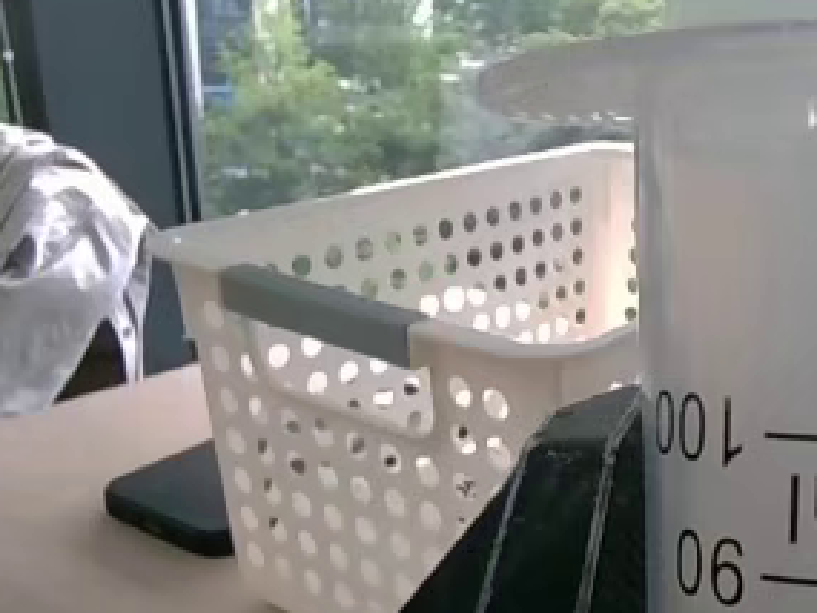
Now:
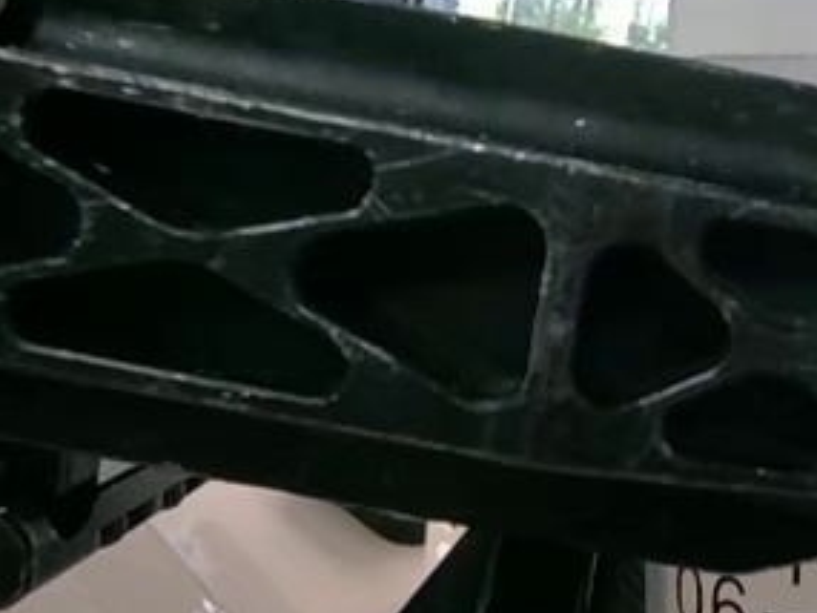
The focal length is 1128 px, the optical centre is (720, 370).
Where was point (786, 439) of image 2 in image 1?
moved
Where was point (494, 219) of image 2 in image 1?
moved
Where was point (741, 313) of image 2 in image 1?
moved
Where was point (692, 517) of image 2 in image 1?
moved
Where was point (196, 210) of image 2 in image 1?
out of view
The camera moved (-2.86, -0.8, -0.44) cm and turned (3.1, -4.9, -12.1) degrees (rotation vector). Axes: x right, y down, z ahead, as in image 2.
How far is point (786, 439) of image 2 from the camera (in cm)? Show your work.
Match in image 1: it moved, so can't triangulate
Estimated depth ~ 6.2 cm
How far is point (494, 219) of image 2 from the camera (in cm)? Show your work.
Match in image 1: it moved, so can't triangulate
Estimated depth ~ 6.0 cm
